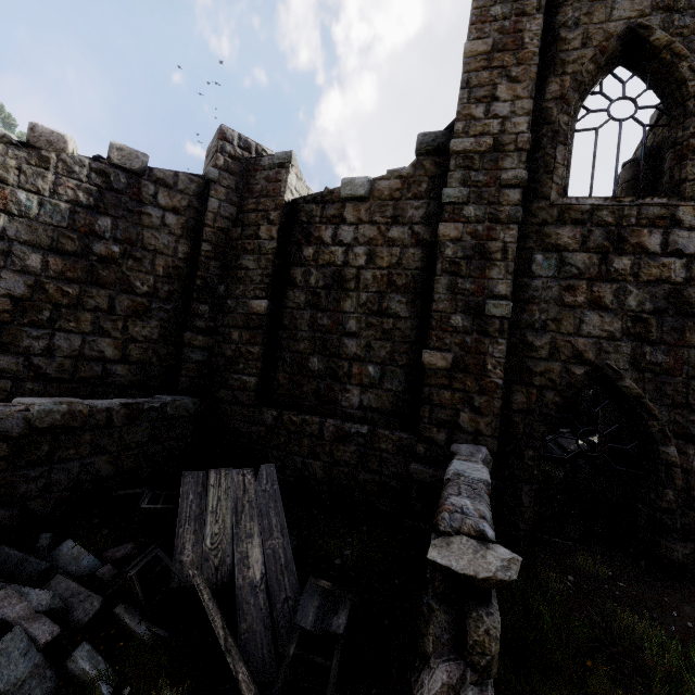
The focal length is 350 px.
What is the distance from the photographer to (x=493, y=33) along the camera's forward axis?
653 centimetres

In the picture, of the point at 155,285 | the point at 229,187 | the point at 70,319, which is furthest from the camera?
the point at 229,187

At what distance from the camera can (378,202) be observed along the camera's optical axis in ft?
23.6

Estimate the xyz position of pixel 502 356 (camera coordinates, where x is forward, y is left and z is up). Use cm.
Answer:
(580, -258, -15)

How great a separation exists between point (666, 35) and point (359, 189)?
5.68 metres

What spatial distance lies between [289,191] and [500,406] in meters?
6.23

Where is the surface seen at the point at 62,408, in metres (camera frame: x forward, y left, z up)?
(4.83, 3.96, -0.85)

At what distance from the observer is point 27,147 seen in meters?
6.18

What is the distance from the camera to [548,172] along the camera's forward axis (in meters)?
6.21

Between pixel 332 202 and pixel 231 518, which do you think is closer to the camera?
pixel 231 518

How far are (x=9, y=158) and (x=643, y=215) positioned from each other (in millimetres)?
10760

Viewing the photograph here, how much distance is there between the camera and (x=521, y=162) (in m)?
6.06

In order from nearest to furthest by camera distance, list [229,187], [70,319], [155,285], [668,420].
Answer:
[668,420]
[70,319]
[155,285]
[229,187]

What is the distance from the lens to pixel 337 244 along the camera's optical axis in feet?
24.1

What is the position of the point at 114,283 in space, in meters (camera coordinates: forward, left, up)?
(6.95, 4.66, 1.27)

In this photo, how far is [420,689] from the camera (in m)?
2.28

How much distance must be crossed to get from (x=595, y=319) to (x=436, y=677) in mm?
5568

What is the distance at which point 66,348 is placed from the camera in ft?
21.5

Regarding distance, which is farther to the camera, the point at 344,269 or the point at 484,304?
the point at 344,269

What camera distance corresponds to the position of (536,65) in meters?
6.21

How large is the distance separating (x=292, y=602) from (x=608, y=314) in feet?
20.6

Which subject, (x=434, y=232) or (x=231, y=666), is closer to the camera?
(x=231, y=666)

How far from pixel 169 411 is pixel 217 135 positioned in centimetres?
610
